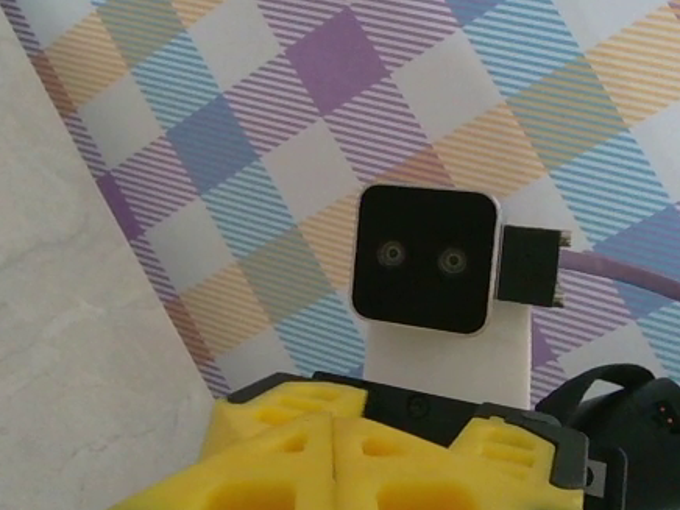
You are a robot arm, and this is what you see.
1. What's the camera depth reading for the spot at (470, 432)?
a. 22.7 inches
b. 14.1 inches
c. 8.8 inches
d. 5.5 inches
d
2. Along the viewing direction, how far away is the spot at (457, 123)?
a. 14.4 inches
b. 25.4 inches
b
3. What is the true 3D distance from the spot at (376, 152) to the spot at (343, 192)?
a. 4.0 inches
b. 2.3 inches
b
